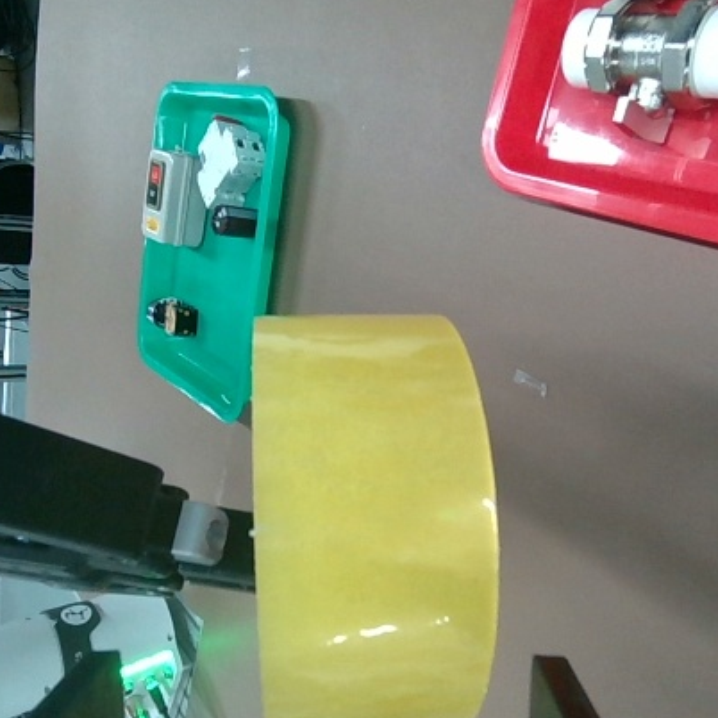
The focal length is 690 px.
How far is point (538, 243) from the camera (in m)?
0.46
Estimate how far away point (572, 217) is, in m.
0.44
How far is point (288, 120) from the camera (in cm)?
65.9
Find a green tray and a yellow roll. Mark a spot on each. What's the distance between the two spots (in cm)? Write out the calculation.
Green tray: at (222, 277), depth ≈ 75.9 cm
Yellow roll: at (372, 470), depth ≈ 13.2 cm
Gap in the image plane ≈ 23.8 cm
Depth gap = 75.9 - 13.2 = 62.7 cm
Straight-line distance = sqrt(gap in the image plane^2 + depth gap^2) = sqrt(23.8^2 + 62.7^2) = 67.1 cm
